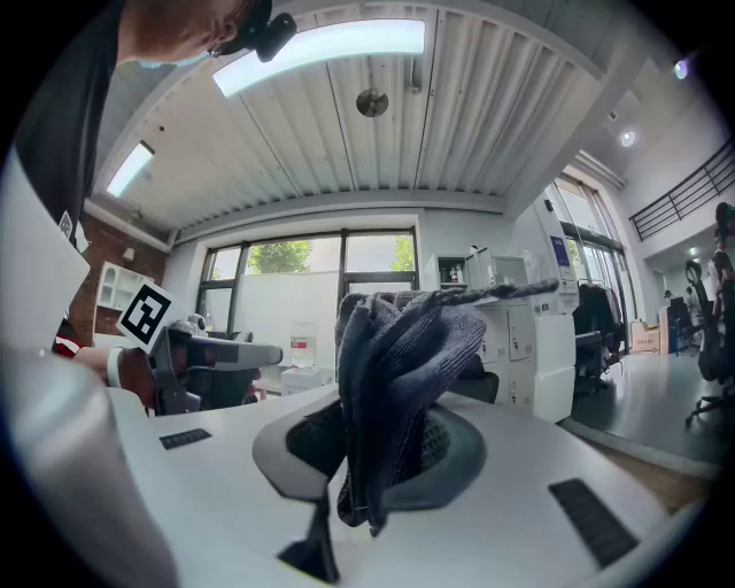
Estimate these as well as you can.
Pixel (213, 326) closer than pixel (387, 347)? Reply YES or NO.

NO.

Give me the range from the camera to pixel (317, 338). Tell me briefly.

The depth at pixel (317, 338) is 2.11 m.

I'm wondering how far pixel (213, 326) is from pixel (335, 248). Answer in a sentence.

Measured in 3D, the distance from pixel (335, 248) to pixel (213, 326) is 2.37 m.

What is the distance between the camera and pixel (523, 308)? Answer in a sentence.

The distance from the camera to pixel (523, 308) comes out to 1.29 m.

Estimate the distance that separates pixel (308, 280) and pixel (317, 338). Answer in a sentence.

The vector from pixel (308, 280) to pixel (317, 338) has a length of 0.78 m.

